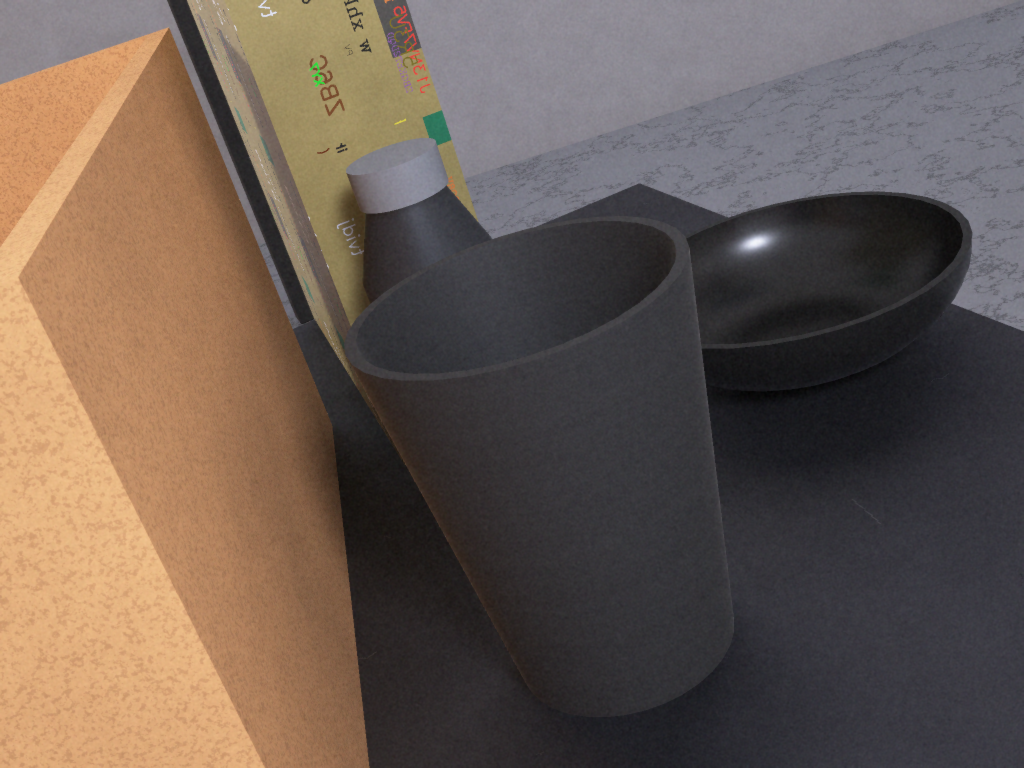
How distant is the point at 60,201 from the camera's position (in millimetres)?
225

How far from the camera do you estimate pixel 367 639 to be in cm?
38.0

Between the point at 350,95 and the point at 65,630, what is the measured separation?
25.6 centimetres

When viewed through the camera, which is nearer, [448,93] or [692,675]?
[692,675]

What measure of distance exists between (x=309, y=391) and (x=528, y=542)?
220 millimetres

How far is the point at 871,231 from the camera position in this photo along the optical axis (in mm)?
485

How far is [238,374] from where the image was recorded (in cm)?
34.2

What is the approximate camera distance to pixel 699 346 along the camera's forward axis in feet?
0.97

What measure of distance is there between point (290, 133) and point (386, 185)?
0.177 feet

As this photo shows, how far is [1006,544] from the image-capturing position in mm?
332

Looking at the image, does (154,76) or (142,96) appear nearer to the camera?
(142,96)

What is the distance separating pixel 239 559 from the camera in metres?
0.26

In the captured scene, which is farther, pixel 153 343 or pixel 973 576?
pixel 973 576

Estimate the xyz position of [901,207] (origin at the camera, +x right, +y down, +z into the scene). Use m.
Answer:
(0.147, -0.066, 0.473)

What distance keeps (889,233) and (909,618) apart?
0.668 feet

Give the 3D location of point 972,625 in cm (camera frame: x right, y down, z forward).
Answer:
(11.3, 5.9, 30.9)

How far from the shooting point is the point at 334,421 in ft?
1.74
